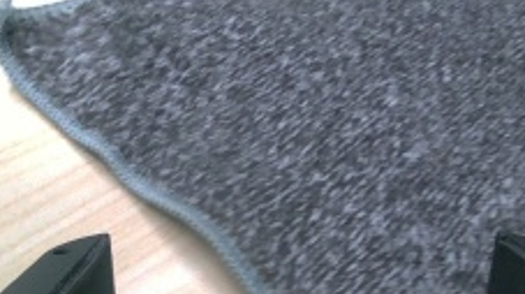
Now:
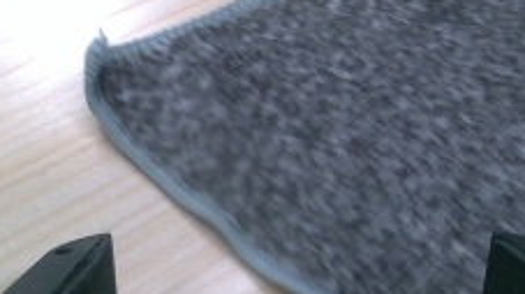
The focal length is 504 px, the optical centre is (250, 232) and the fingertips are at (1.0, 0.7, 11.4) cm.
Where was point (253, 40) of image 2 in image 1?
[154, 6]
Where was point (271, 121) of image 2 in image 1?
[161, 72]
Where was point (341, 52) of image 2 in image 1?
[233, 16]
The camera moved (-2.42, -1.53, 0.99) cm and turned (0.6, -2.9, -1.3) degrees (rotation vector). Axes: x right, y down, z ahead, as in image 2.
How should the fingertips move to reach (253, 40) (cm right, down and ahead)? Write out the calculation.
In image 1: (154, 6)
Lens distortion: small
Without the rotation = (154, 6) rotated by (-0.6, 2.9, 1.3) degrees = (186, 12)
Shift in x = 186 − 253 = -67 px
Pixels from centre = 186 − 250 = -64 px
Depth = (focal length × move right − pixels from centre × move ahead) / shift = (504 × (-2.42) − (-64) × 0.99) / (-67) = (-1219.68 − (-63.36)) / (-67) = -1156.32 / (-67) = 17.3 cm
Right of the camera = (x − centre x) × depth / focal length = (253 − 250) × 17.3 / 504 = 0.1 cm
Down from the camera = (y − centre y) × depth / focal length = (40 − 232) × 17.3 / 504 = -6.6 cm
Offset = (right, down, depth) − fingertips = (0.1, -6.6, 17.3) − (1.0, 0.7, 11.4) = (-0.9, -7.3, 5.9) cm
Between the fingers? no
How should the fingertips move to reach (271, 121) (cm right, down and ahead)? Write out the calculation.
In image 1: (161, 72)
Lens distortion: small
Without the rotation = (161, 72) rotated by (-0.6, 2.9, 1.3) degrees = (191, 77)
Shift in x = 191 − 271 = -80 px
Pixels from centre = 191 − 250 = -59 px
Depth = (focal length × move right − pixels from centre × move ahead) / shift = (504 × (-2.42) − (-59) × 0.99) / (-80) = (-1219.68 − (-58.41)) / (-80) = -1161.27 / (-80) = 14.5 cm
Right of the camera = (x − centre x) × depth / focal length = (271 − 250) × 14.5 / 504 = 0.6 cm
Down from the camera = (y − centre y) × depth / focal length = (121 − 232) × 14.5 / 504 = -3.2 cm
Offset = (right, down, depth) − fingertips = (0.6, -3.2, 14.5) − (1.0, 0.7, 11.4) = (-0.4, -3.9, 3.1) cm
Between the fingers? no
